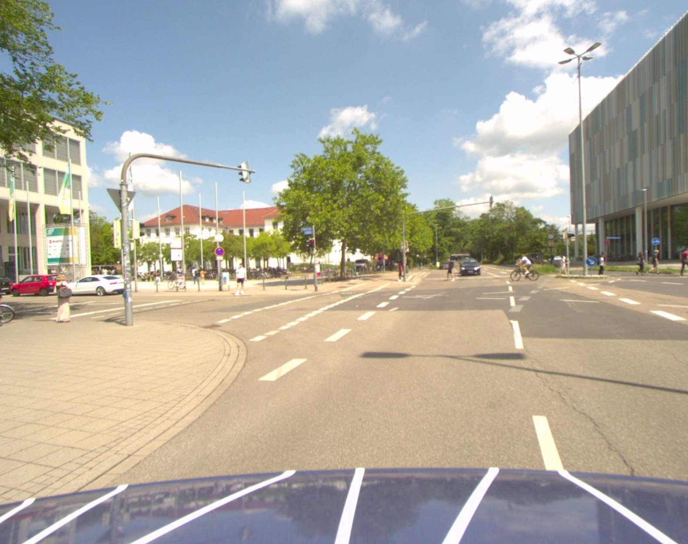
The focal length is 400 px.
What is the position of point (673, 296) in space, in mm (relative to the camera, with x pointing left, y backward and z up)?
(-11902, -13780, -902)

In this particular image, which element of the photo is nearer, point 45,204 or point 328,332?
point 328,332

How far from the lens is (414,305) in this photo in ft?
49.2

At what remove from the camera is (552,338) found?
7840mm

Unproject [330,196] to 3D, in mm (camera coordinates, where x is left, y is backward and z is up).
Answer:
(982, -29286, 5555)

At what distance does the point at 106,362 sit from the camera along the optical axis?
7.60 metres

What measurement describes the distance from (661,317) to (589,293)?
7187 millimetres

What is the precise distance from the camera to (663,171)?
48.0 metres

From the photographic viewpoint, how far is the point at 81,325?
1382 cm

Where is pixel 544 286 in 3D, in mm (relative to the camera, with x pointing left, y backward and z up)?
(-11065, -21277, -785)

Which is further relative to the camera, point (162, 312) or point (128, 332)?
point (162, 312)

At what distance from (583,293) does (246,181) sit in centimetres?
1510

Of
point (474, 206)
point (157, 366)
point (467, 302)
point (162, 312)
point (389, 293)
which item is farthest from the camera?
point (474, 206)

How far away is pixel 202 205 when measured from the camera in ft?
151

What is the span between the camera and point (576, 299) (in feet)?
46.8

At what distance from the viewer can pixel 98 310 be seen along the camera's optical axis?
1802 cm

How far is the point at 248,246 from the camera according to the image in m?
51.7

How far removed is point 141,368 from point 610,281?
25.8 m

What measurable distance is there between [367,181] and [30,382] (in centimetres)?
2647

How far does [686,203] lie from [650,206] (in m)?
3.89

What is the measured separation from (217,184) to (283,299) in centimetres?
2392

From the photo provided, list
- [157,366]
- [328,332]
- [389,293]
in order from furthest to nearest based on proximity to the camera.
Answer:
[389,293] > [328,332] > [157,366]

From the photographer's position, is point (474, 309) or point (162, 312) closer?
point (474, 309)
